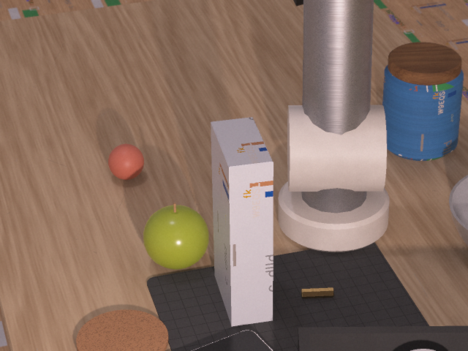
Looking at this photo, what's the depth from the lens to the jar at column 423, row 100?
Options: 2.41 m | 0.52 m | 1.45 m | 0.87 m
1.45 m
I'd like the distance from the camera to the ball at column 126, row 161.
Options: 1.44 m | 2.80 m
1.44 m
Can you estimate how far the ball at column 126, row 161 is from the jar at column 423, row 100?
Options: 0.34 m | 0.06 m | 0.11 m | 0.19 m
0.34 m
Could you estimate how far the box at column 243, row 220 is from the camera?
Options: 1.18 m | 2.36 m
1.18 m
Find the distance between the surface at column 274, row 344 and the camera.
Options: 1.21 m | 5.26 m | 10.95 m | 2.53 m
1.21 m
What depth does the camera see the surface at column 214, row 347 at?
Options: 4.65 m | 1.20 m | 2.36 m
1.20 m
